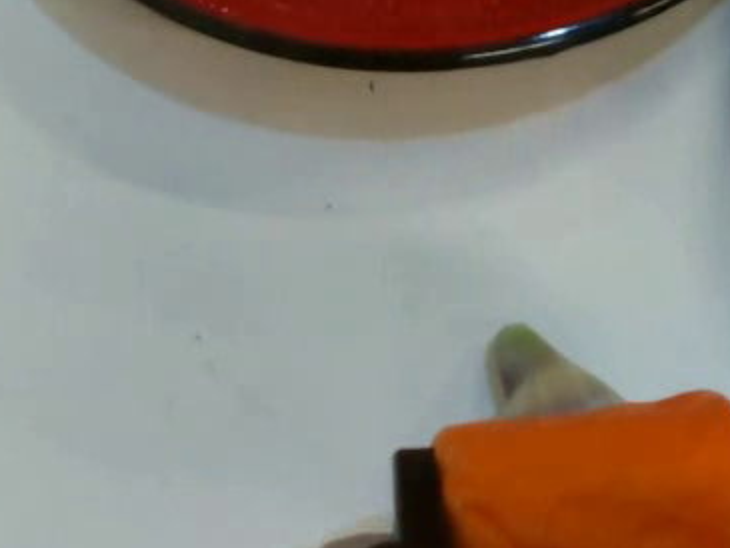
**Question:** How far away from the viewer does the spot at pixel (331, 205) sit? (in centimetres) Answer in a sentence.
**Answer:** The spot at pixel (331, 205) appears at a camera distance of 31.0 cm.

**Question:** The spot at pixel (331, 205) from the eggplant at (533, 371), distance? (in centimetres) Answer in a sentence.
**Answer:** The eggplant at (533, 371) lies at a distance from the spot at pixel (331, 205) of about 6.9 cm.

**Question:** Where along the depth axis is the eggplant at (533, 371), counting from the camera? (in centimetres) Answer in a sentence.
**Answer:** The picture puts the eggplant at (533, 371) at a depth of 27.9 cm.

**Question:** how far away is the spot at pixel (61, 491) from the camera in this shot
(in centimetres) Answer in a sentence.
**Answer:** The z-distance from the camera to the spot at pixel (61, 491) is 28.7 cm.

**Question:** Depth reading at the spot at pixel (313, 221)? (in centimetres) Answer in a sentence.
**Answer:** The estimated depth of the spot at pixel (313, 221) from the camera is 30.8 cm.

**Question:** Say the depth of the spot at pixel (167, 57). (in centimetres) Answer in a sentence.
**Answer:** The camera is separated from the spot at pixel (167, 57) by 32.6 cm.

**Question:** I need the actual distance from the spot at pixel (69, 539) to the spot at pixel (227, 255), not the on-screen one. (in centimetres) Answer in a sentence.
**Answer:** The vector from the spot at pixel (69, 539) to the spot at pixel (227, 255) has a length of 7.9 cm.

